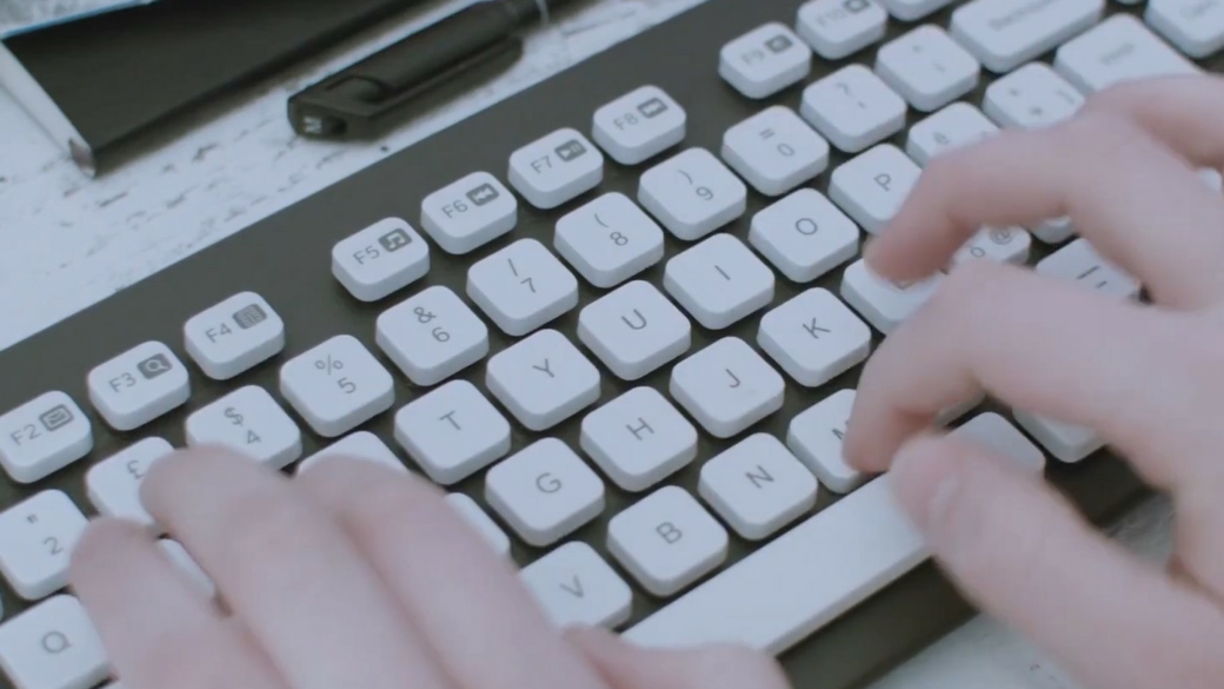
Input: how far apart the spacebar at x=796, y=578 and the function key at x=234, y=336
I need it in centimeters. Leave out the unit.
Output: 9.8
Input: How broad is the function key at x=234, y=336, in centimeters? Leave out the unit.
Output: 1.6
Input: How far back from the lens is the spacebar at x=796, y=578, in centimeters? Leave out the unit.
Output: 35.0
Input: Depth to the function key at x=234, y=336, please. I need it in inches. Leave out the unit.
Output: 14.5
